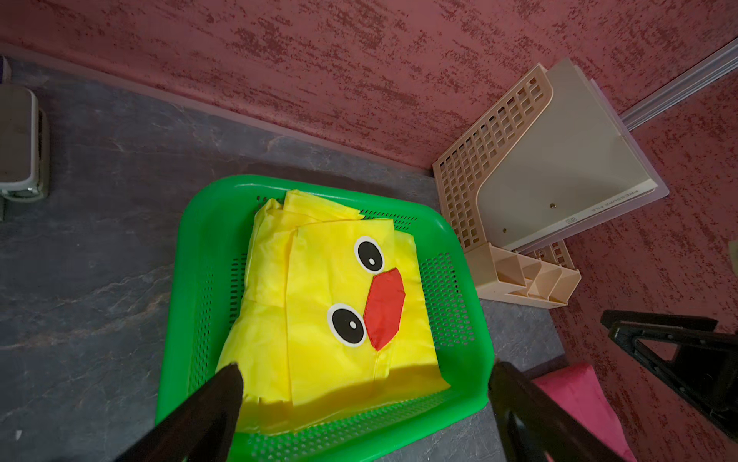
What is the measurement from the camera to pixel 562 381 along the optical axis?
1.654ft

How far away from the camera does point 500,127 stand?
0.505m

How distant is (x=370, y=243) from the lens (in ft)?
1.291

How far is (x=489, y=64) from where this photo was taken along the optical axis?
0.449 m

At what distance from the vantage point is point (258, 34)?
0.362 m

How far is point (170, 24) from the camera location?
0.337 m

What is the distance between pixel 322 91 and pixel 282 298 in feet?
1.097

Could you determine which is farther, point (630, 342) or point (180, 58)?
point (180, 58)

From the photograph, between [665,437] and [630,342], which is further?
[665,437]

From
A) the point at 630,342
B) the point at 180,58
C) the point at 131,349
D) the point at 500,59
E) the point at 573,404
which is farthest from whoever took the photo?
the point at 573,404

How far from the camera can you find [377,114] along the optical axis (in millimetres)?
507

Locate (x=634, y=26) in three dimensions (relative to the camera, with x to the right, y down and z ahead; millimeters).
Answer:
(440, -311, 424)

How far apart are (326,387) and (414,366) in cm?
13.5

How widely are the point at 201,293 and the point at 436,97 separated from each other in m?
0.480

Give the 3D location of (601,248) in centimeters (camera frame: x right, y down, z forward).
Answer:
(57.7, 4.5, 63.5)

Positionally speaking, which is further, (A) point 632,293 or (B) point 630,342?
(A) point 632,293

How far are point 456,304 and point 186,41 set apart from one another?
1.725ft

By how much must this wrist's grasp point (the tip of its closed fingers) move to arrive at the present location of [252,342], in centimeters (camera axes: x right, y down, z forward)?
(-11.8, 6.0, 17.2)

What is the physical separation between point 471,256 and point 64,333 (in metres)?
0.554

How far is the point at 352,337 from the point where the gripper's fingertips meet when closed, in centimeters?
24.4

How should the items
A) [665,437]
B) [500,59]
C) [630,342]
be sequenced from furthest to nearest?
[665,437]
[500,59]
[630,342]

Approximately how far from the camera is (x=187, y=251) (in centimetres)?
22.7

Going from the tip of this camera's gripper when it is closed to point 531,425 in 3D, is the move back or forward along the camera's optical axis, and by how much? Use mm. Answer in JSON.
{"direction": "back", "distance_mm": 23}

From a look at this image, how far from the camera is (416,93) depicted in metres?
0.478

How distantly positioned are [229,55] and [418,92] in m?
0.313

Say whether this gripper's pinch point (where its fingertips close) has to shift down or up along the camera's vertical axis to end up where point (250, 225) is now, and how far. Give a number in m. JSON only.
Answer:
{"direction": "up", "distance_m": 0.055}

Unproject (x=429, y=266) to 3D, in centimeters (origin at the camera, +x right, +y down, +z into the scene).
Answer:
(11.0, 6.2, 45.3)
